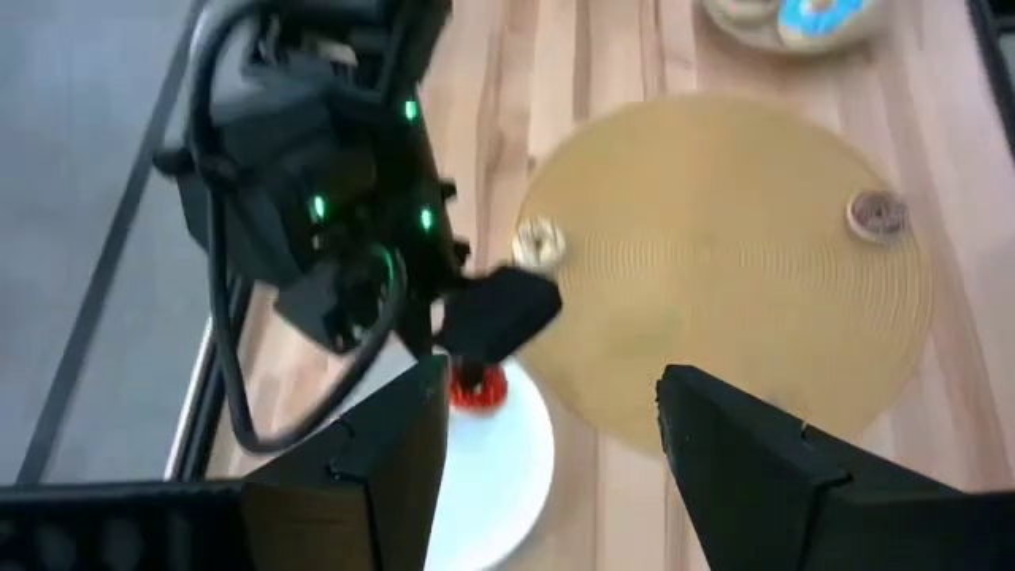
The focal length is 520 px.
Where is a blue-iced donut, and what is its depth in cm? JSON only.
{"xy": [815, 29], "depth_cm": 49.9}
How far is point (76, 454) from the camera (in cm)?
141.6
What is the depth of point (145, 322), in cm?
153.3
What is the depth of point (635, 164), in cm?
51.6
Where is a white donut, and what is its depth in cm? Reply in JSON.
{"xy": [536, 245], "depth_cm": 48.1}
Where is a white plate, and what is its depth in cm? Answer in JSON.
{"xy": [498, 465], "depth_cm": 43.0}
